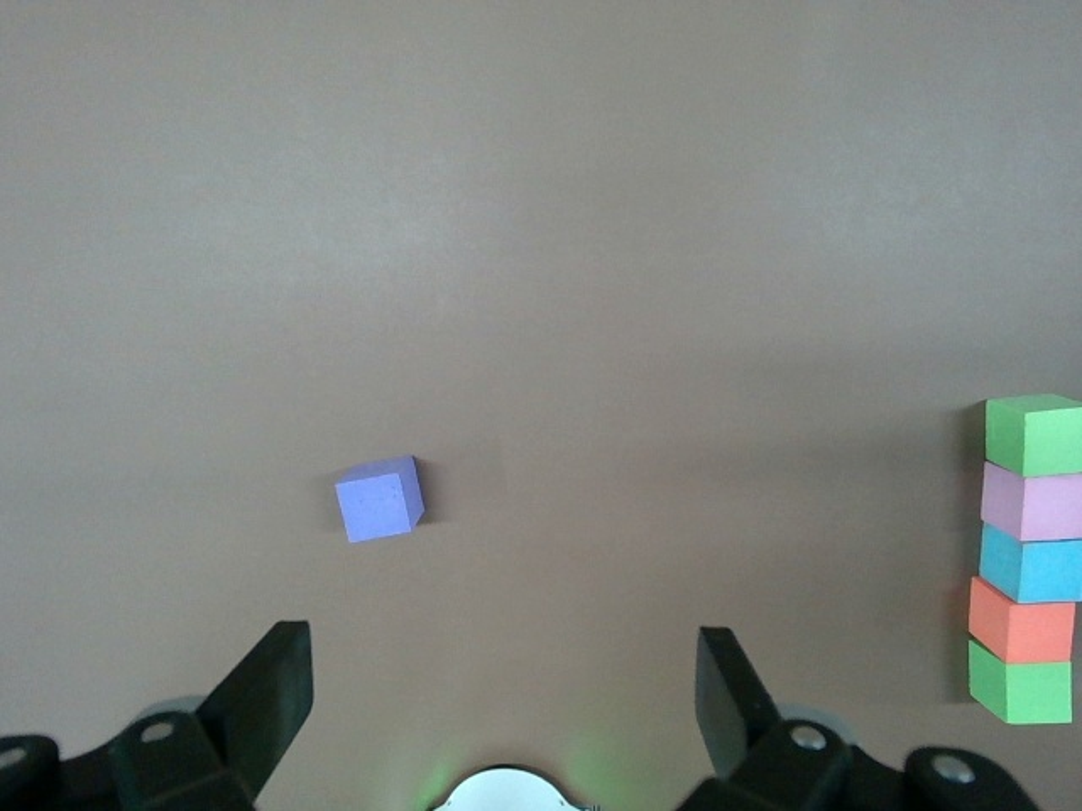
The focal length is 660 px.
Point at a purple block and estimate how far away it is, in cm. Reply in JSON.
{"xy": [377, 500], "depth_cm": 60.7}
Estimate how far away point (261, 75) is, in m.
0.589
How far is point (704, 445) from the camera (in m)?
0.647
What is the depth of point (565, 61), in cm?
58.1
